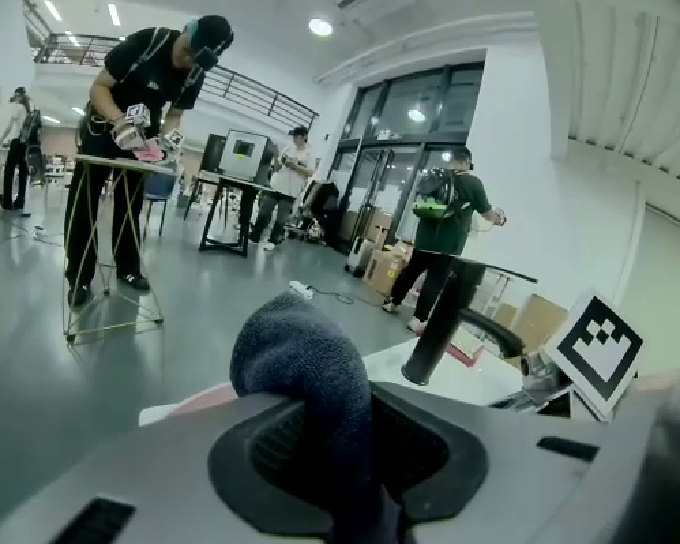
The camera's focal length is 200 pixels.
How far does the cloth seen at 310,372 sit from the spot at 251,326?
0.042 m.
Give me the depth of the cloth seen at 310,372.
0.088 m.
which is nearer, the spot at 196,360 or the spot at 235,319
The spot at 196,360.
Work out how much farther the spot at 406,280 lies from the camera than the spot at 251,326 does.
1.838 m.
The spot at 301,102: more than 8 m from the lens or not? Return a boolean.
False
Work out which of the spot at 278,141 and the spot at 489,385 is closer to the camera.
The spot at 489,385.
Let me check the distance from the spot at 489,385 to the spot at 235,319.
1.158 m.
